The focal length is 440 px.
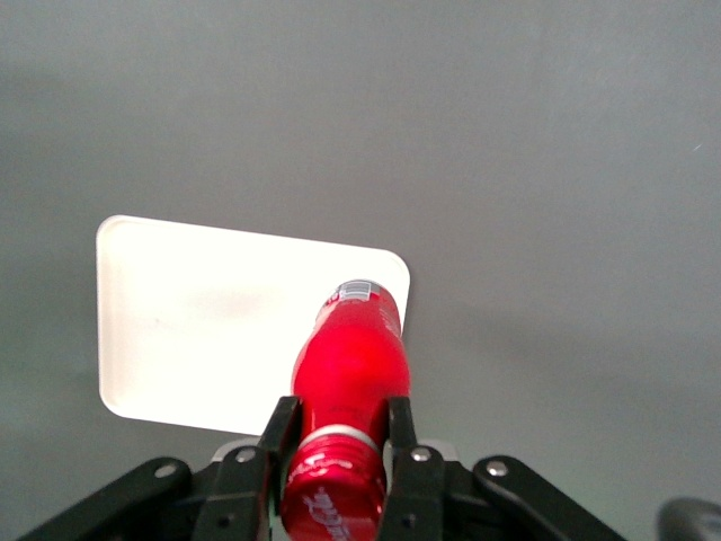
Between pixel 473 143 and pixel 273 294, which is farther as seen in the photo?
pixel 273 294

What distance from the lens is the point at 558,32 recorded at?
0.439 meters

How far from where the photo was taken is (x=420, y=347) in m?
0.538

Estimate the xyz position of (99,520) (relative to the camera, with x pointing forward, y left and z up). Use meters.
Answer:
(0.087, 0.054, -0.051)

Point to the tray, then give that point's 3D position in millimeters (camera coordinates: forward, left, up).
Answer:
[203, 321], at (534, 200, -62)

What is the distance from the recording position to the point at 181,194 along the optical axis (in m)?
0.500

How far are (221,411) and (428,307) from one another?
30.3 centimetres

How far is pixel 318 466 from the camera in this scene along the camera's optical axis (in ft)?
0.385

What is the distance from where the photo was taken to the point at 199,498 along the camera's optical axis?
9.3 centimetres

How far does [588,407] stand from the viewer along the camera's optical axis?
55.0 centimetres

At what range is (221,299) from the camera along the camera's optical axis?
1.727 ft

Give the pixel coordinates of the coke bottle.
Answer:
[350,358]

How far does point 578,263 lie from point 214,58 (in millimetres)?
465

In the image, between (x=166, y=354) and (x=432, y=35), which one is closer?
(x=432, y=35)

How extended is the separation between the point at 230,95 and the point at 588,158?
0.396 metres

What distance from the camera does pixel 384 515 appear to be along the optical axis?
80 mm

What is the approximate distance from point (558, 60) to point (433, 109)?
0.136 m

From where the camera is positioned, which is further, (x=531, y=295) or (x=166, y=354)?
(x=166, y=354)

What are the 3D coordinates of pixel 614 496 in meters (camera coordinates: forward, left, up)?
(0.584, -0.338, -0.306)
